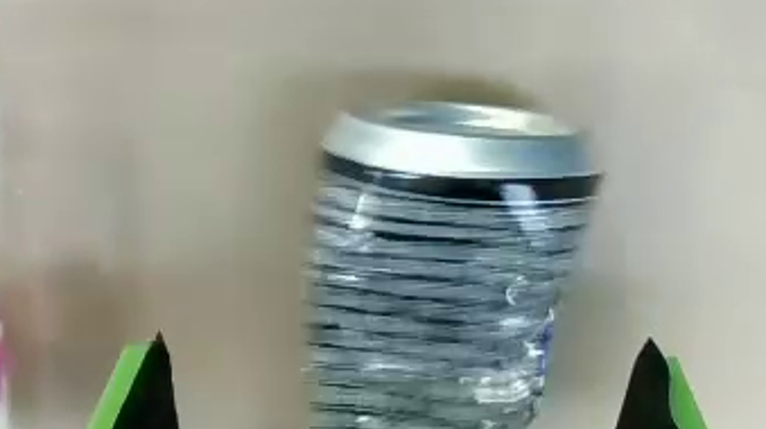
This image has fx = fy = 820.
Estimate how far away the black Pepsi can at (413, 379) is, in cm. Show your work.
Physical span ≈ 4.0 cm
Edges: (309, 369), (540, 393)
Span in pixels = √((540 - 309)² + (393 - 369)²) = 232 px
Depth = focal length · physical span / span in pixels = 820 · 4.0 / 232 = 14.1 cm
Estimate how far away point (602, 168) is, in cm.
17.2
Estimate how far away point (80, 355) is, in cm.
18.4
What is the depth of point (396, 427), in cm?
13.4
